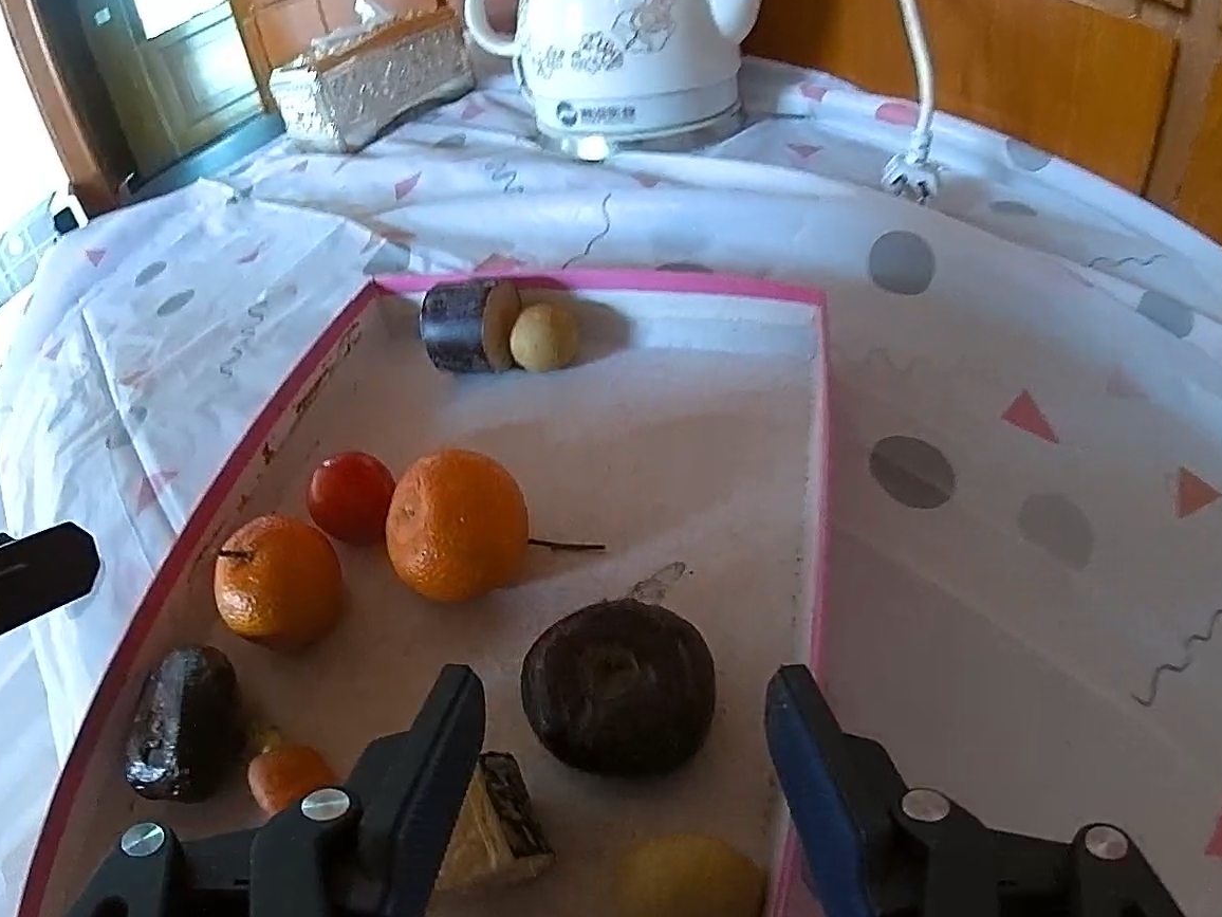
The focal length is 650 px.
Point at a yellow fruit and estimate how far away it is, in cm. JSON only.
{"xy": [691, 888], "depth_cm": 11.0}
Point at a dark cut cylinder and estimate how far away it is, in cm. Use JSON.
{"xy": [461, 325], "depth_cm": 22.1}
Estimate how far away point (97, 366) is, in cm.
32.2
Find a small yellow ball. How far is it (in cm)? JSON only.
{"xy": [543, 338], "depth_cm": 22.4}
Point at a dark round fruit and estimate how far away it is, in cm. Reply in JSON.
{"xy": [619, 688], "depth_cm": 13.4}
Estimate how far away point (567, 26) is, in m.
0.319
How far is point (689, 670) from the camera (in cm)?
13.8
